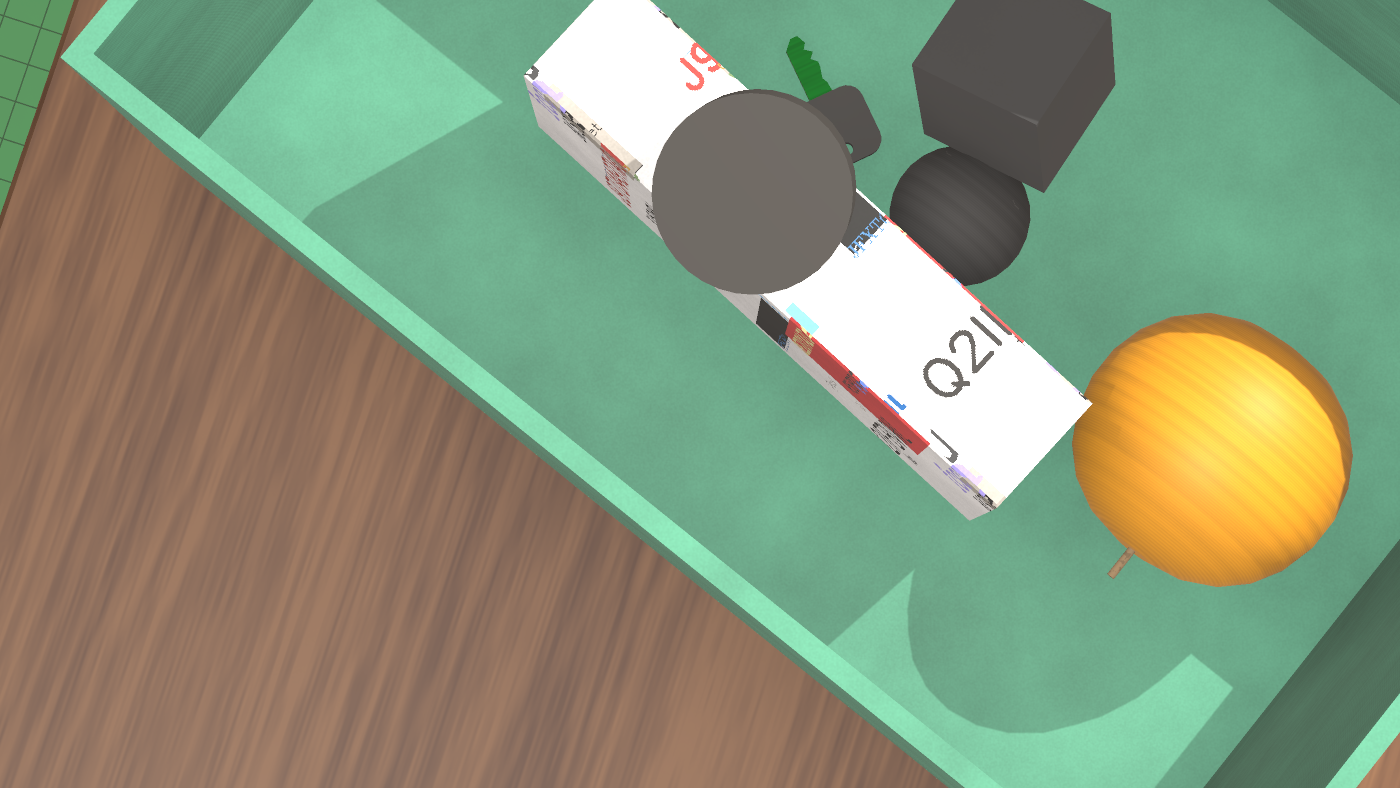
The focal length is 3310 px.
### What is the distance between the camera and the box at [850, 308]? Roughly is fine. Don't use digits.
ninety-three centimetres

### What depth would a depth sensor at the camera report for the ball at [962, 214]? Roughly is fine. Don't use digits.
ninety-nine centimetres

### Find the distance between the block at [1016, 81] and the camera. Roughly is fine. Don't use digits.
ninety-six centimetres

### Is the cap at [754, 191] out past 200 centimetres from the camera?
no

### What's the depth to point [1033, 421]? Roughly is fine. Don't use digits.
ninety-three centimetres

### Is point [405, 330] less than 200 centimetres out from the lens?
yes

